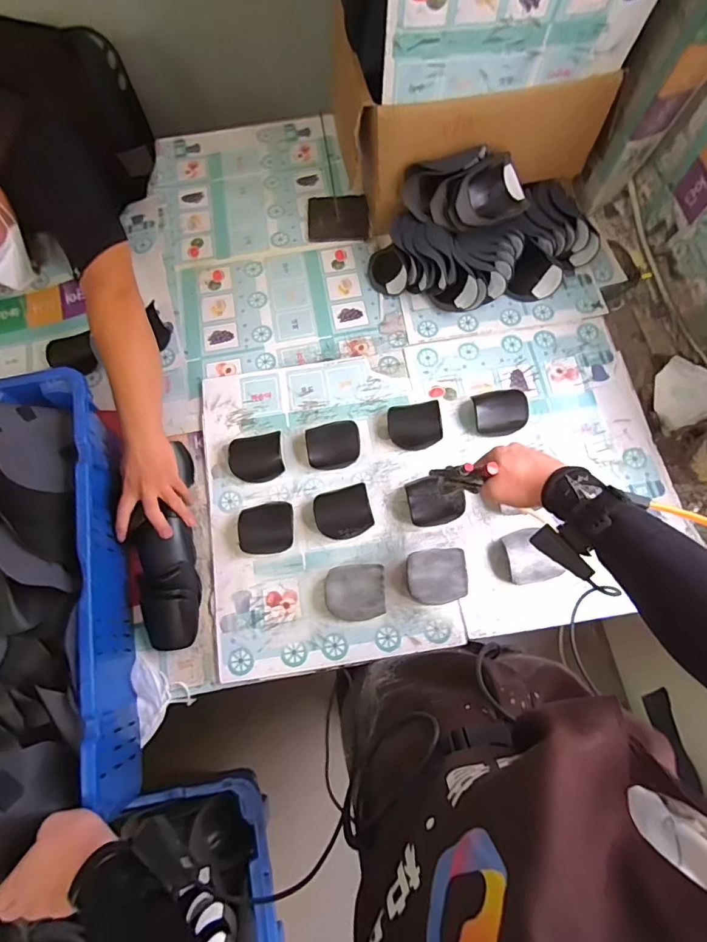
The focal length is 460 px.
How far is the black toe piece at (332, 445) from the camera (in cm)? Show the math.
Opposite edges: (305, 445), (360, 445)
Real size: about 9.7 cm
Size in the image = 360 - 305 = 55 px
Depth = focal length * real size / size in the image = 460 * 9.7 / 55 = 81.1 cm
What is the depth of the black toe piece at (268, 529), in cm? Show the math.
Opposite edges: (237, 528), (293, 528)
Real size: about 9.4 cm
Size in the image = 293 - 237 = 56 px
Depth = focal length * real size / size in the image = 460 * 9.4 / 56 = 77.2 cm
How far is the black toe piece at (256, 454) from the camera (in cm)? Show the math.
Opposite edges: (227, 458), (282, 458)
Real size: about 9.6 cm
Size in the image = 282 - 227 = 55 px
Depth = focal length * real size / size in the image = 460 * 9.6 / 55 = 80.3 cm
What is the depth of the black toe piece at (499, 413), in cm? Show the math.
Opposite edges: (473, 413), (529, 413)
Real size: about 9.9 cm
Size in the image = 529 - 473 = 56 px
Depth = focal length * real size / size in the image = 460 * 9.9 / 56 = 81.3 cm
